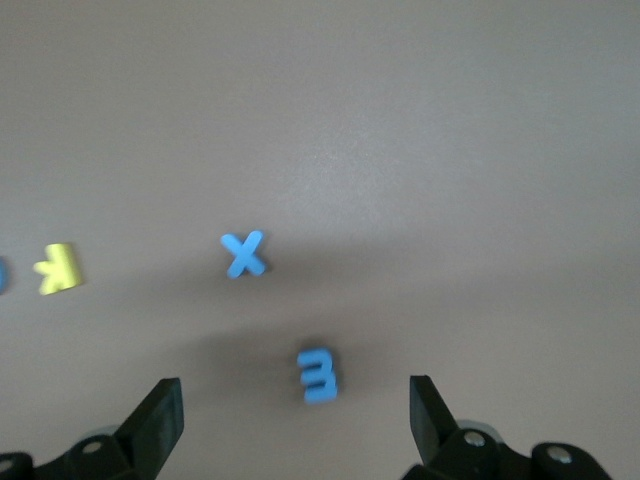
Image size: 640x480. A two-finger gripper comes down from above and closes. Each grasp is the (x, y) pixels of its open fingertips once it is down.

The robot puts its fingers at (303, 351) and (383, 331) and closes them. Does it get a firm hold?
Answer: No

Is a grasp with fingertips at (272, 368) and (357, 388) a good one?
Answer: Yes

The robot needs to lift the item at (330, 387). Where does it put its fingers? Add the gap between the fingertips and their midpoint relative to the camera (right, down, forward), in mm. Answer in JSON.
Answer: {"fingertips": [[288, 385], [344, 352]], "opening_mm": 49, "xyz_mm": [-5, 96, 291]}

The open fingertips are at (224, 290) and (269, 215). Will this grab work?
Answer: Yes

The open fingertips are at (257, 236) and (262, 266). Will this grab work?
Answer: No

